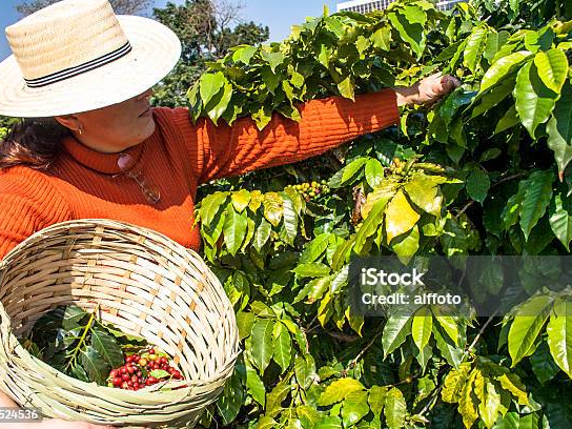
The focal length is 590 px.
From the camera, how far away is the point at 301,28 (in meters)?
1.77

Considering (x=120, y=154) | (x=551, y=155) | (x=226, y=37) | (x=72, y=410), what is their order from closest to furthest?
(x=72, y=410), (x=551, y=155), (x=120, y=154), (x=226, y=37)

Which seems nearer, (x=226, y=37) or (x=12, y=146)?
(x=12, y=146)

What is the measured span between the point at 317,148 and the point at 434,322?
69 cm

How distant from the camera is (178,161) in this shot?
6.28 ft

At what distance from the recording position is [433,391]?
1.77 metres

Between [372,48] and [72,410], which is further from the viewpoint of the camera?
[372,48]

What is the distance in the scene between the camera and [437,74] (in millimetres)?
1737

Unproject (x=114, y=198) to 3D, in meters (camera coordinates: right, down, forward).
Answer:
(-0.51, -0.05, 1.78)

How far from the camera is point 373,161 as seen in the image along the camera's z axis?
5.74ft

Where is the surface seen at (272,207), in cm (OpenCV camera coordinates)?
(-4, -2, 181)

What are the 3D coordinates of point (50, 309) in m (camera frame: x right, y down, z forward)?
(-0.69, 0.28, 1.75)

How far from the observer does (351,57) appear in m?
1.75

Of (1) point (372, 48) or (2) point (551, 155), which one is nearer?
(2) point (551, 155)

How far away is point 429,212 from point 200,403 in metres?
0.67

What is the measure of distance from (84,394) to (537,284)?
110cm

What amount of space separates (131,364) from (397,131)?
108 centimetres

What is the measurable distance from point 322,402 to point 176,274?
1.86ft

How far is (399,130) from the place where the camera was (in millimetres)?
1918

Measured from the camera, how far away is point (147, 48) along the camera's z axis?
5.87ft

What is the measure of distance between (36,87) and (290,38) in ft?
2.47

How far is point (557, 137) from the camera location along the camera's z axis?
3.54 ft

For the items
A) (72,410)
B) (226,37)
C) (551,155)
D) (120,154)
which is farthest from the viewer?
(226,37)
